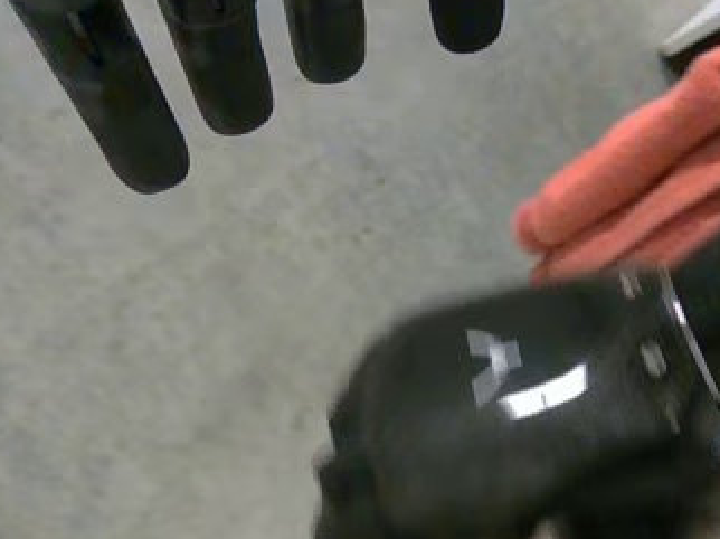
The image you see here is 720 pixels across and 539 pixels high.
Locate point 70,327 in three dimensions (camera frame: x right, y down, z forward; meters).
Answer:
(-0.226, 0.048, 0.736)

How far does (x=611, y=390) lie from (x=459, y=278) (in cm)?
86.7

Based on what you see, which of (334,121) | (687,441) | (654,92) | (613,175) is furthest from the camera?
(654,92)

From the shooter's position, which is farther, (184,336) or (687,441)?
(184,336)

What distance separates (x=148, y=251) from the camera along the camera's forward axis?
0.806 metres

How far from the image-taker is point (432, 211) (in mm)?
1084

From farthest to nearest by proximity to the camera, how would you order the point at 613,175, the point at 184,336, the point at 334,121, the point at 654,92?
the point at 654,92 → the point at 334,121 → the point at 184,336 → the point at 613,175

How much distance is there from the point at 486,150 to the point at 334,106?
0.849 feet

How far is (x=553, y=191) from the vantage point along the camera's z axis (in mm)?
639

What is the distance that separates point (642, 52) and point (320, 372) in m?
1.088

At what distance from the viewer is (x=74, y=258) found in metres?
0.760

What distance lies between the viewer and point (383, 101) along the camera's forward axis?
109.1cm

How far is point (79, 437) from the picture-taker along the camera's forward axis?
705mm

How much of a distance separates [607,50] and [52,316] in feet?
3.741

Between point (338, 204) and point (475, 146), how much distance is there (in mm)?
286

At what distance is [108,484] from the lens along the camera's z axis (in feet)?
2.317

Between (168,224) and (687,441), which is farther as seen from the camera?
(168,224)

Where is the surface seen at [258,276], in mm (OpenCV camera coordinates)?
(-95, 8, 875)

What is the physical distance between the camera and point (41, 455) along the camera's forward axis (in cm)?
68.2

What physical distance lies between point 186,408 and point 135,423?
1.94 inches

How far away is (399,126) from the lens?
1.095 m

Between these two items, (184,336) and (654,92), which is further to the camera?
(654,92)

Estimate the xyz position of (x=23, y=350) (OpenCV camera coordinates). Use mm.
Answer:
(-251, 63, 704)
